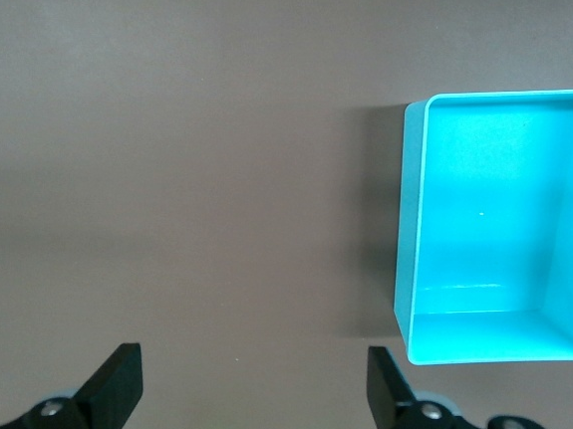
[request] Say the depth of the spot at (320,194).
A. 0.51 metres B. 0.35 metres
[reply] A. 0.51 metres
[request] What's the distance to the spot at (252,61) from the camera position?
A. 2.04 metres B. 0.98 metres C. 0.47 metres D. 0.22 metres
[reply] C. 0.47 metres
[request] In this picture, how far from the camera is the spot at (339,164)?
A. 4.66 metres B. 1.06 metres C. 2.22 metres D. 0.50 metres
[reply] D. 0.50 metres
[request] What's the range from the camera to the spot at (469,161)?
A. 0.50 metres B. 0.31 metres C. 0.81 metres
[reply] A. 0.50 metres
